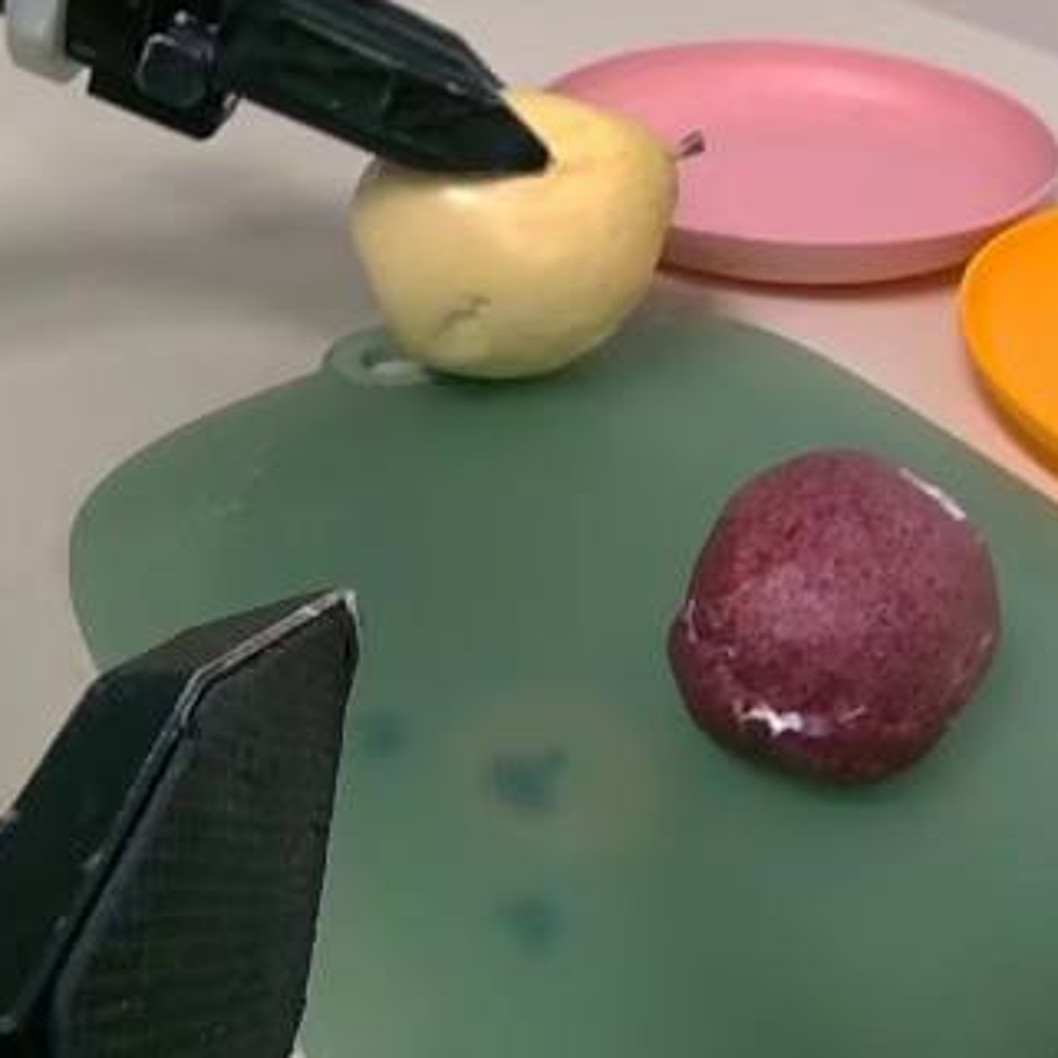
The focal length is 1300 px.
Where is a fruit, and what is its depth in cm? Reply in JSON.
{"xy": [499, 275], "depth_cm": 30.3}
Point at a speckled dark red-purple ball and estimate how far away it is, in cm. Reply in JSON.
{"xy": [838, 627], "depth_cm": 21.7}
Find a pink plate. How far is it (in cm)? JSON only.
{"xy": [858, 166], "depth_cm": 47.6}
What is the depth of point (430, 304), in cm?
31.2
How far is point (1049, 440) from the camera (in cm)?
32.9
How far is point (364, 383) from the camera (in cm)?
35.0
